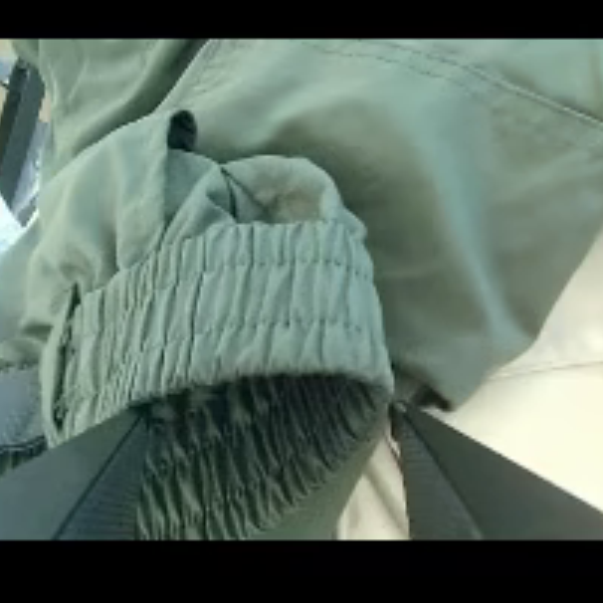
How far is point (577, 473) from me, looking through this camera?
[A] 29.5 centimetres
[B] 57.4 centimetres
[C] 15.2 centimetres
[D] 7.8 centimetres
[A] 29.5 centimetres

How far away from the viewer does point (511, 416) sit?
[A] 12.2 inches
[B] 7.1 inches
[A] 12.2 inches

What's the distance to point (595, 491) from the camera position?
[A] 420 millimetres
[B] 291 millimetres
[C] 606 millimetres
[B] 291 millimetres

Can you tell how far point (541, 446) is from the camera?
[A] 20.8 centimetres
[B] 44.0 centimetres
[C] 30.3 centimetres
[C] 30.3 centimetres

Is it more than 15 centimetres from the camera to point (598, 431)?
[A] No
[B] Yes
[B] Yes

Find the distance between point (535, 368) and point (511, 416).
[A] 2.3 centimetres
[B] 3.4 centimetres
[A] 2.3 centimetres

